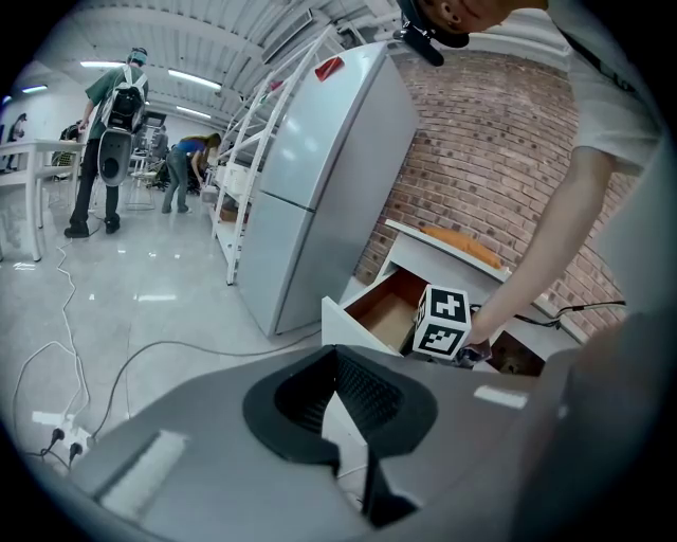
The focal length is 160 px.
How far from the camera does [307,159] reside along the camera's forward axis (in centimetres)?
53.1

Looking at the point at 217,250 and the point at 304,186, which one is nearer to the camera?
the point at 304,186

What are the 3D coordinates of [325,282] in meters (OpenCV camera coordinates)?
(-0.063, 0.068, 0.876)

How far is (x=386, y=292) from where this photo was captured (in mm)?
476

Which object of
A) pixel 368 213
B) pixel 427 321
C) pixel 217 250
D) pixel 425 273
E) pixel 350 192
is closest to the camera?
pixel 427 321

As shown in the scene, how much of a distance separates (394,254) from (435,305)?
222 millimetres

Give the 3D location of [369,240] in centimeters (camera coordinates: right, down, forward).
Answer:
(22.2, -19.5, 105.4)

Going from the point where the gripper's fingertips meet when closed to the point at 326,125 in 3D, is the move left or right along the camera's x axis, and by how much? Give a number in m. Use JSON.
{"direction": "left", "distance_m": 0.046}

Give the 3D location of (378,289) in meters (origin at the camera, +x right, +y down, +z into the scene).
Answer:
(0.110, 0.053, 0.414)

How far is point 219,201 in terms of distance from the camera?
1403mm

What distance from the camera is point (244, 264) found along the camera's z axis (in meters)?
0.885

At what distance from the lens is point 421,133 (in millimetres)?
779

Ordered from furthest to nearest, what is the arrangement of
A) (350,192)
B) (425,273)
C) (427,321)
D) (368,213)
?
1. (368,213)
2. (350,192)
3. (425,273)
4. (427,321)

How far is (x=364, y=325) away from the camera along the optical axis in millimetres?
405

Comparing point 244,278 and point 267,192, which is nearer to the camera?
point 267,192

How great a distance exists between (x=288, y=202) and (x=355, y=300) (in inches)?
18.94

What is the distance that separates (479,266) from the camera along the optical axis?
0.233 m

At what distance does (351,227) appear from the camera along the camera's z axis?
0.789 meters

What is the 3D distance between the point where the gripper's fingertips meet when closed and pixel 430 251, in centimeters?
33.1

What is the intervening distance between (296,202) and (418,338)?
1.870 ft

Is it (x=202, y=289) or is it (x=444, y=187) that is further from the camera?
(x=202, y=289)

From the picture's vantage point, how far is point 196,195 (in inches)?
122.89

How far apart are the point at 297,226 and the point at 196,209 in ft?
9.815

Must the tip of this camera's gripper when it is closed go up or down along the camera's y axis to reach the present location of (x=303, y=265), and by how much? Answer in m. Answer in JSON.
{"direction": "up", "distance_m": 0.073}

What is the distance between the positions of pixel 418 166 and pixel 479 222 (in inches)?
19.34

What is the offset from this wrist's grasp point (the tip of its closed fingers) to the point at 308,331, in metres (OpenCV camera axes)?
(-0.182, 0.329, 0.826)

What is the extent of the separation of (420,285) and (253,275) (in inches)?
31.37
